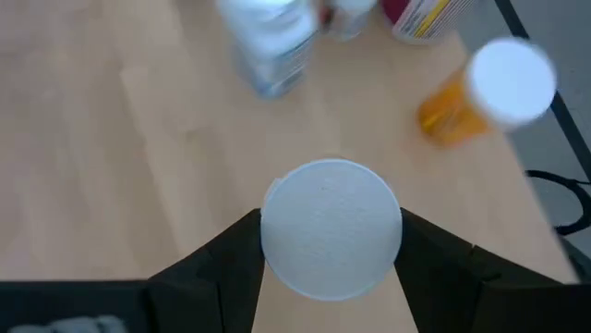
How wide should I open the fingers to get around the white cap seen at (331, 221)? Answer in a sentence.
=> That'd be about 0.043 m.
Quick one: depth of the white cap seen at (331, 221)? Answer in a sentence.
=> The depth is 0.087 m.
